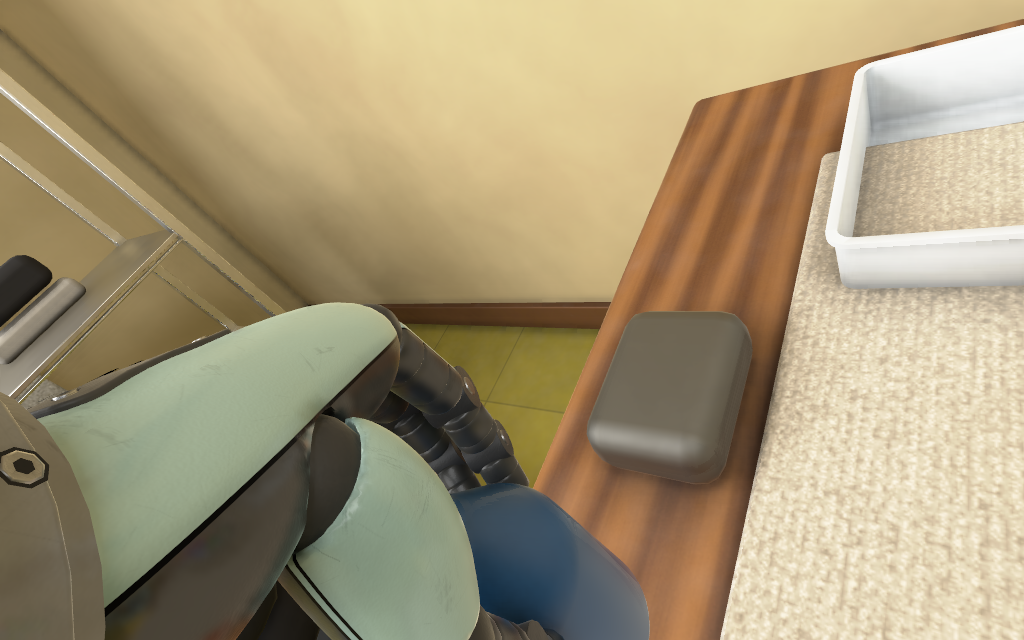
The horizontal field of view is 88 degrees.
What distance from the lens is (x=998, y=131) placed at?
38.6 centimetres

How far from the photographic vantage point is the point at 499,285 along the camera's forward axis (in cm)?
161.9

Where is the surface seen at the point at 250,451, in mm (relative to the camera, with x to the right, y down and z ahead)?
(-34, 17, 69)

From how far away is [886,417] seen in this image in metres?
0.302

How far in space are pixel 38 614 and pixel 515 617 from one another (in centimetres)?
12.6

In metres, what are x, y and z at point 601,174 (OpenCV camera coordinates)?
(0.185, -0.300, 1.105)

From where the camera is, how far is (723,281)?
1.458 feet

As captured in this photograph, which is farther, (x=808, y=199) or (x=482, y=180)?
(x=482, y=180)

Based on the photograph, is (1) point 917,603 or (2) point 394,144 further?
(2) point 394,144

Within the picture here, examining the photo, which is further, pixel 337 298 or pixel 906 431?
pixel 337 298

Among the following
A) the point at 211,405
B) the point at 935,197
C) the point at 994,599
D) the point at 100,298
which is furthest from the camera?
the point at 100,298

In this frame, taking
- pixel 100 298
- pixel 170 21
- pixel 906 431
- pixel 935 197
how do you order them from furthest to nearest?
1. pixel 170 21
2. pixel 100 298
3. pixel 935 197
4. pixel 906 431

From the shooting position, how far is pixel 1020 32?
37.6 cm

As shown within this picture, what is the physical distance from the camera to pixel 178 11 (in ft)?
4.094

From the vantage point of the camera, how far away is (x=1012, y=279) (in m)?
0.310

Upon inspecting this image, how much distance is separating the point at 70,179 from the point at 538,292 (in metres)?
1.608

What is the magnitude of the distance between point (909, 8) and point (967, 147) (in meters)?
0.428

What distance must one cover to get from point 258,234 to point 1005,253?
7.141 feet

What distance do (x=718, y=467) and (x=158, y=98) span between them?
187.3 centimetres

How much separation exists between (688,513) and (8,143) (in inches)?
88.14

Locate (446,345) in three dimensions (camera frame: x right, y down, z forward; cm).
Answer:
(-22.9, 8.9, 187.3)

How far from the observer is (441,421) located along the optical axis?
174mm

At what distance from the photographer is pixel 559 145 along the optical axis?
1091 mm
